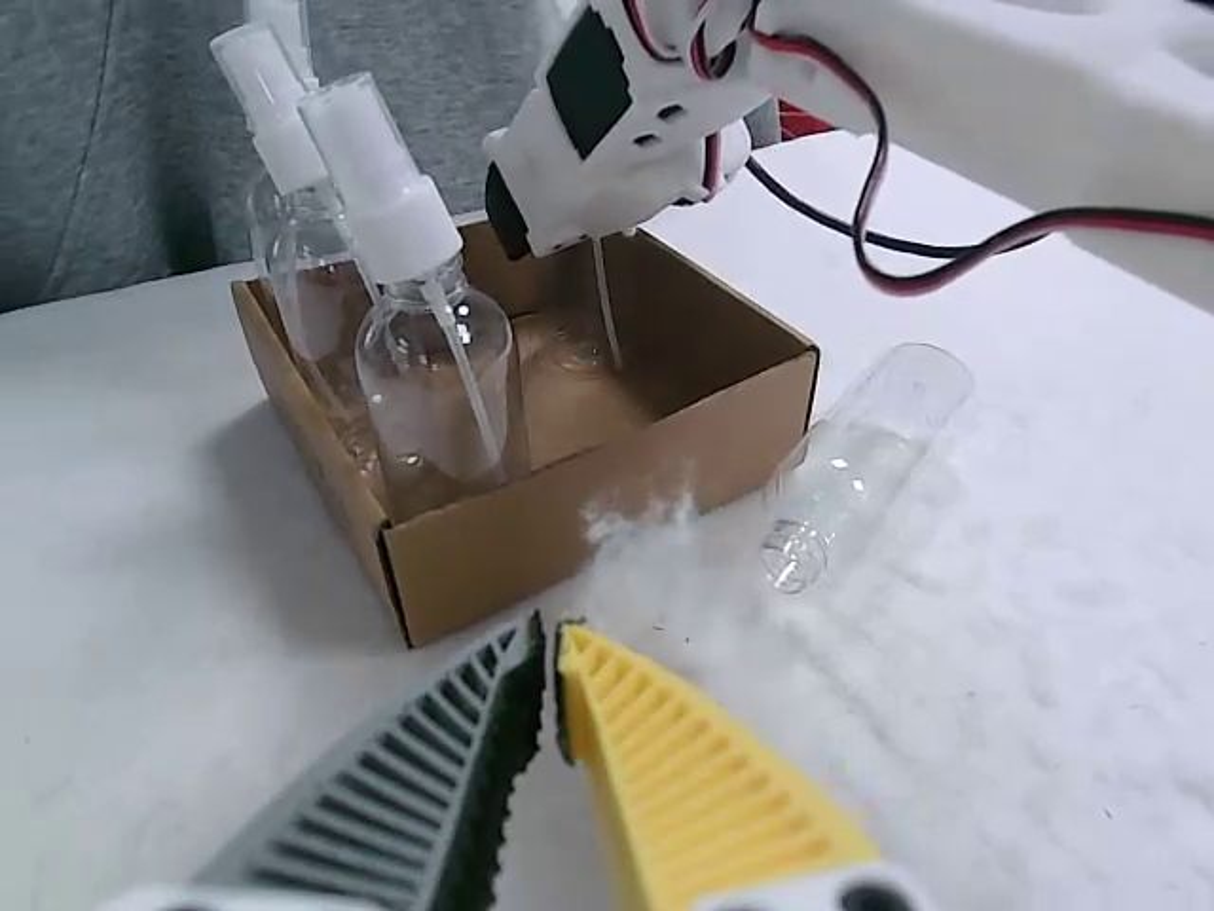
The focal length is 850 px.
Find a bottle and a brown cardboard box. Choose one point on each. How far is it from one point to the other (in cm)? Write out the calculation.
Bottle: at (437, 352), depth: about 20.8 cm
Brown cardboard box: at (706, 409), depth: about 26.1 cm
Gap in the image plane: about 7.2 cm
Depth gap = 26.1 - 20.8 = 5.3 cm
Total distance = sqrt(gap in the image plane^2 + depth gap^2) = sqrt(7.2^2 + 5.3^2) = 8.9 cm
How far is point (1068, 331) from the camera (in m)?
0.378
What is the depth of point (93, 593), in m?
0.276
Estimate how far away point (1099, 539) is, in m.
0.282
